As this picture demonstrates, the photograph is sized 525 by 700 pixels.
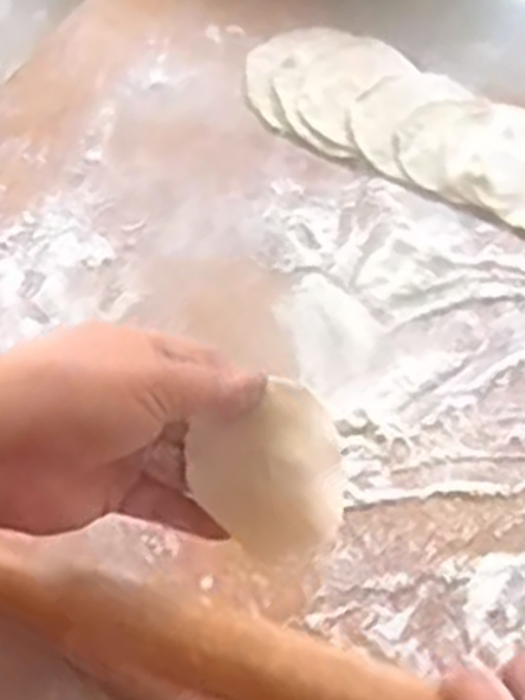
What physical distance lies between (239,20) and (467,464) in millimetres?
279

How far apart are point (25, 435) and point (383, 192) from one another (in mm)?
255

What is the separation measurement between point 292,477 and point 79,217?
18.6cm

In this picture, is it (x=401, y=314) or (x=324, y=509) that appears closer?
(x=324, y=509)

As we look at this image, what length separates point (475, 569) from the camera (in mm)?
442

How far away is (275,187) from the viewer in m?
0.53

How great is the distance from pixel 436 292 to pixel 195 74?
175 mm

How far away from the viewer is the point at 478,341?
0.49m

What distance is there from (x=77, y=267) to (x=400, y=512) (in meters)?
0.18

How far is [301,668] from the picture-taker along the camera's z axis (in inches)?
14.69

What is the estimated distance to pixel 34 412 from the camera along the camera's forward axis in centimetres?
34.4

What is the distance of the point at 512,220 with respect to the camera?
0.53 metres

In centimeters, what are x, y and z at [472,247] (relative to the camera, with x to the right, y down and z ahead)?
(10.0, -4.9, 52.2)

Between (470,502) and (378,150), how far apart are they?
0.613ft

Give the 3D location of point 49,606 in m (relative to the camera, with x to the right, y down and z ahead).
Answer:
(-0.077, 0.092, 0.398)

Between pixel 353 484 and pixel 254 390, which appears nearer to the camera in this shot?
pixel 254 390

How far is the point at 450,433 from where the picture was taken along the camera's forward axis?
1.544 feet

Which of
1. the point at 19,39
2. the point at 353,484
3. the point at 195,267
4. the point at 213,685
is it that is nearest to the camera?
the point at 213,685

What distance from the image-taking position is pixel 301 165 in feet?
1.77

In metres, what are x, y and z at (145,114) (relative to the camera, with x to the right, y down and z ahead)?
(-0.060, -0.121, 0.548)

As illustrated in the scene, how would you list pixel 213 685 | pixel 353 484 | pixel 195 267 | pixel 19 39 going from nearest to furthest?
pixel 213 685 → pixel 353 484 → pixel 195 267 → pixel 19 39

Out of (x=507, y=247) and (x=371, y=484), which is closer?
(x=371, y=484)

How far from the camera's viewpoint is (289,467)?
0.40 meters
